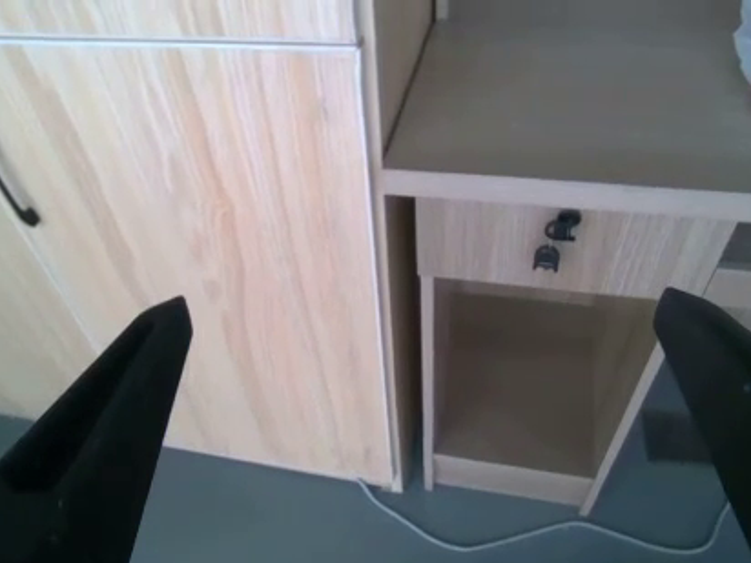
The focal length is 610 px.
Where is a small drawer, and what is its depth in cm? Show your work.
Position in the image: (638, 254)
Edge pixels: (418, 238), (714, 262)
Size in pixels = √((714 − 418)² + (262 − 238)²) = 297 px
True size ≈ 27.6 cm
Distance from the camera = focal length × true size / size in pixels = 610 × 27.6 / 297 = 56.7 cm
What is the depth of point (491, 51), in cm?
66.5
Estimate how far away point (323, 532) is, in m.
1.02
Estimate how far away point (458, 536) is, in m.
1.01
